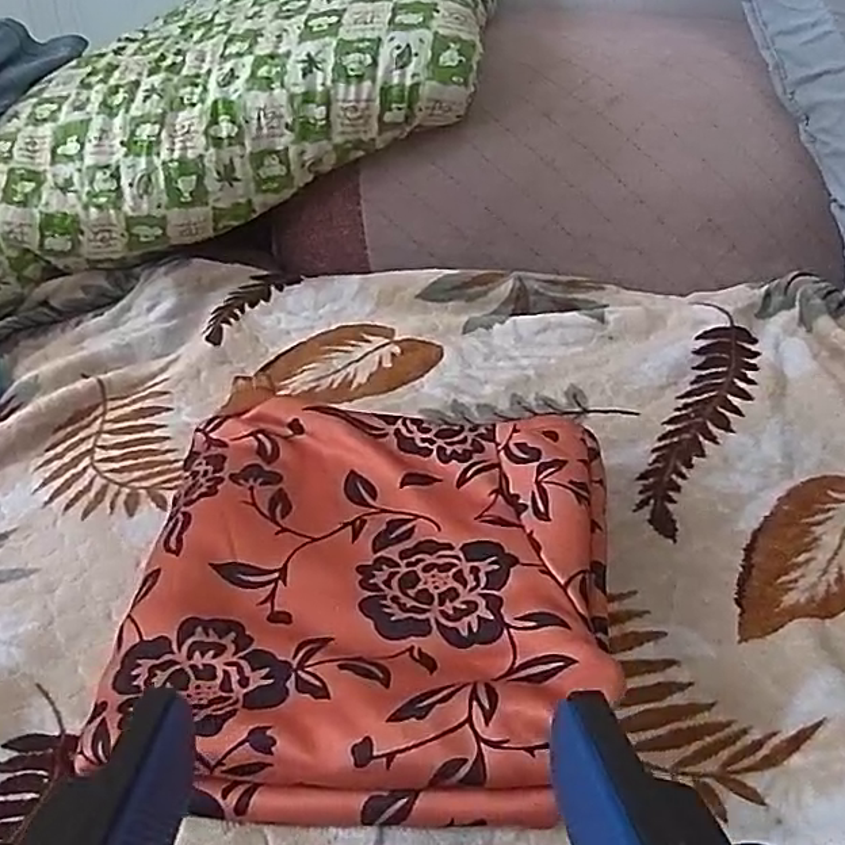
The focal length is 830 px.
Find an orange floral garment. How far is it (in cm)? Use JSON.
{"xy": [367, 601], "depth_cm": 39.4}
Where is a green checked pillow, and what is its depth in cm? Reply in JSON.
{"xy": [202, 118], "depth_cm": 64.1}
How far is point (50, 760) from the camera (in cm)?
37.9
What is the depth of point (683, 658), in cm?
40.2
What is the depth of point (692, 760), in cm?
35.3
